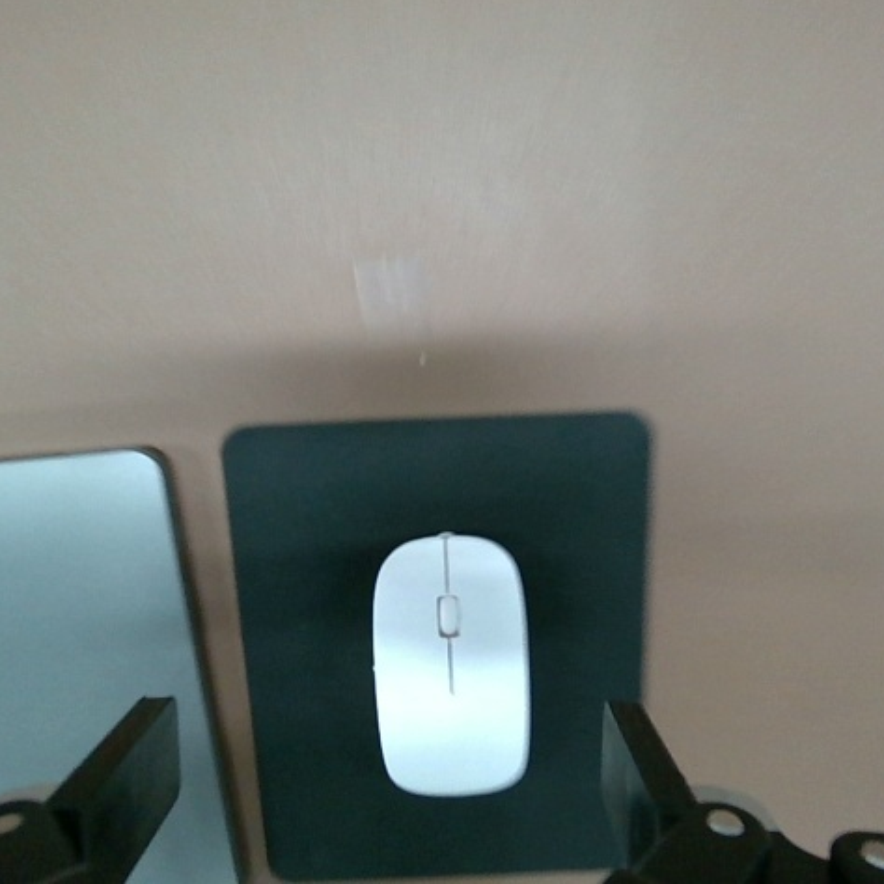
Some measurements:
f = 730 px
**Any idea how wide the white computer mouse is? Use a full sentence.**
The width across the white computer mouse works out to 2.3 inches.

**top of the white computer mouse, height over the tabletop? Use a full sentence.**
The top of the white computer mouse is 0.7 inches above the tabletop.

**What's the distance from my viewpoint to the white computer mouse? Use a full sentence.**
The white computer mouse appears at a camera distance of 10.7 inches.

